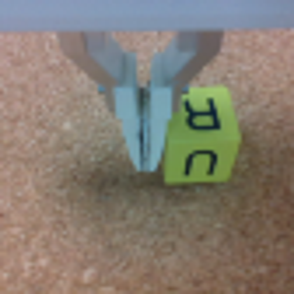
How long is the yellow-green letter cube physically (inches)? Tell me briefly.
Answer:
1.8 inches end to end.
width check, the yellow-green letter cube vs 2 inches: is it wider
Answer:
No.
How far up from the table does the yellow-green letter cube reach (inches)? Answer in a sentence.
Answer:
It stands 1.7 inches high.
